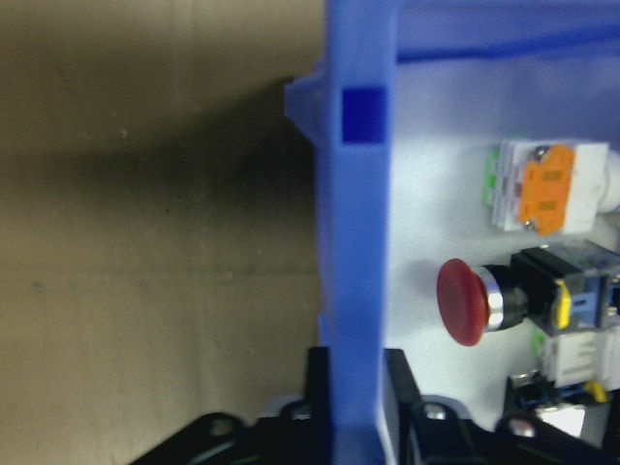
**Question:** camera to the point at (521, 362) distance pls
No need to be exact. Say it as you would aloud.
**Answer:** Twenty-six centimetres.

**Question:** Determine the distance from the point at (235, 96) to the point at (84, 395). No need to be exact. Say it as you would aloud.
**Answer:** Twenty centimetres.

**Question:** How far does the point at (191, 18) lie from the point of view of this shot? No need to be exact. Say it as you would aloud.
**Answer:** Twenty-one centimetres.

